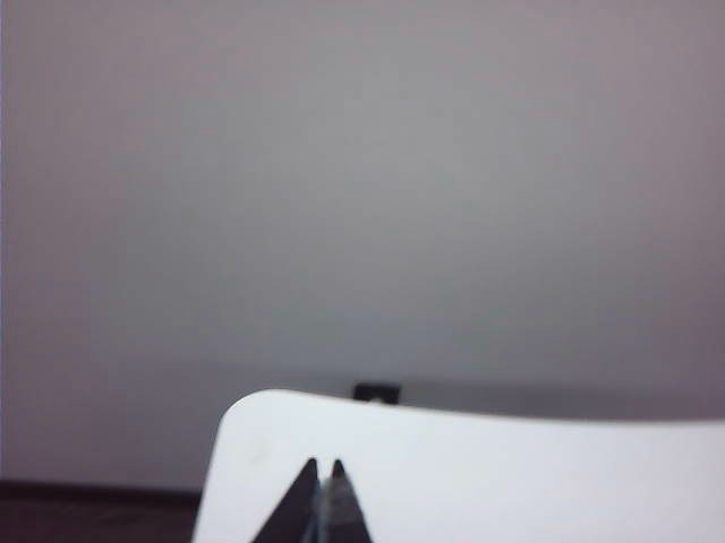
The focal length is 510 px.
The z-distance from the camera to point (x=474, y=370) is 96.0 centimetres.
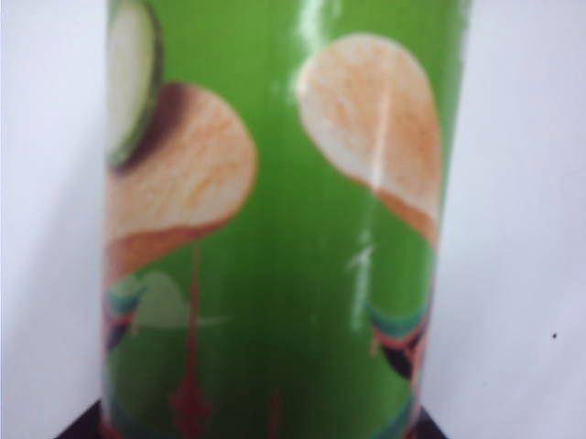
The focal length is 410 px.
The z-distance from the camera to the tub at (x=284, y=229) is 6.3 centimetres.
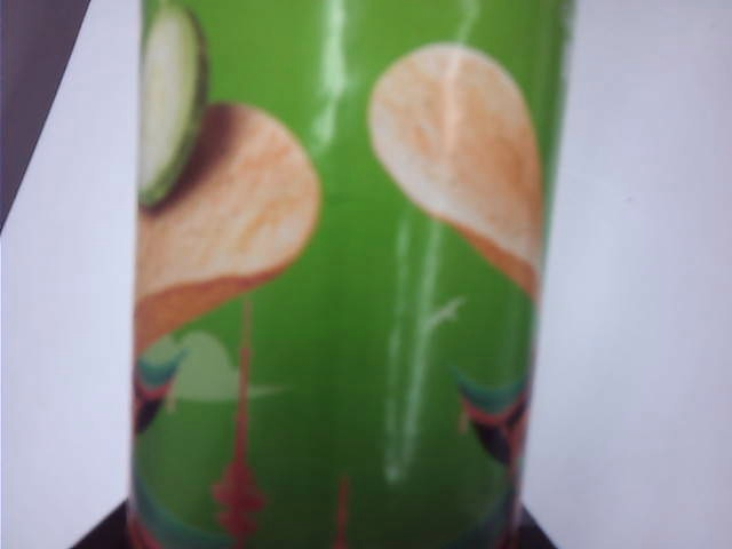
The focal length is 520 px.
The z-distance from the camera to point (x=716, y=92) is 24.5 centimetres.
